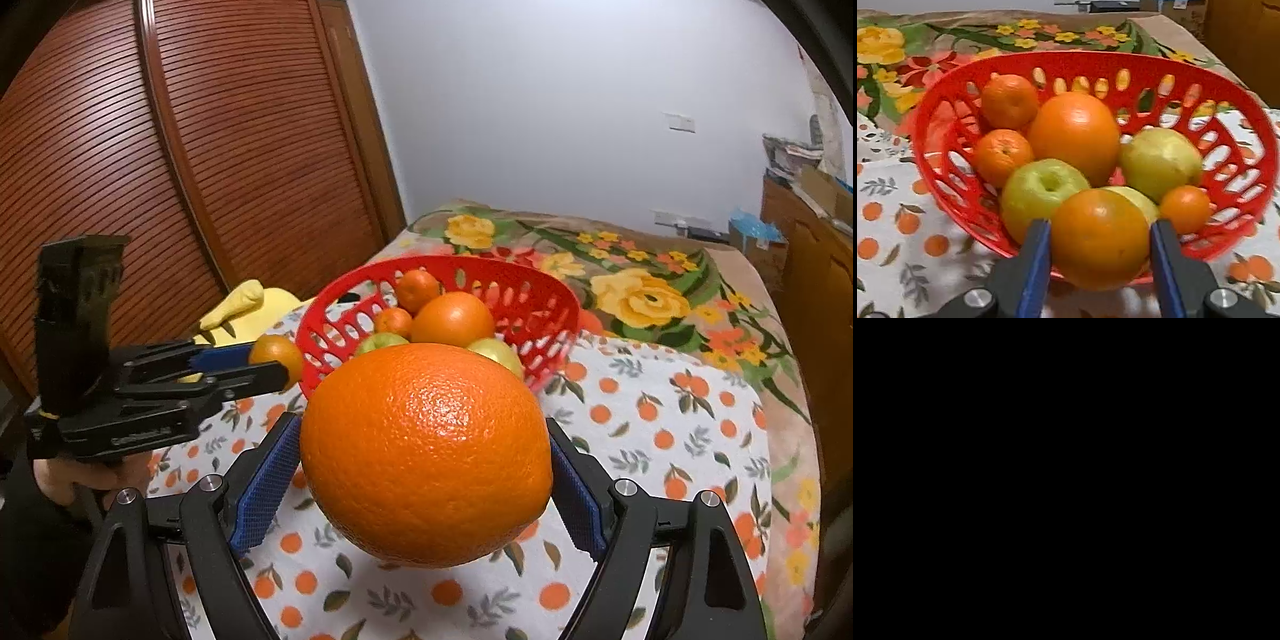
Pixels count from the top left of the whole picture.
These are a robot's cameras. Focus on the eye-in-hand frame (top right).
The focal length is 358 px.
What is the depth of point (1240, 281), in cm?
25.2
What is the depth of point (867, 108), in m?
0.74
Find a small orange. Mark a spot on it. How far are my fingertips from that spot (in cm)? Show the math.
Where the fingertips would meet: pixel (1102, 230), depth ~ 13.1 cm
Small orange: pixel (1099, 239), depth ~ 10.5 cm
Ahead = object depth - fingertip depth = 10.5 - 13.1 = -2.6 cm
Right of the fingertips ~ -0.1 cm
Down from the fingertips ~ -0.4 cm
Straight-line distance = sqrt(ahead**2 + right**2 + down**2) = sqrt((-2.6)**2 + (-0.1)**2 + (-0.4)**2) = 2.6 cm
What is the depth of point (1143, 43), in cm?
122.5
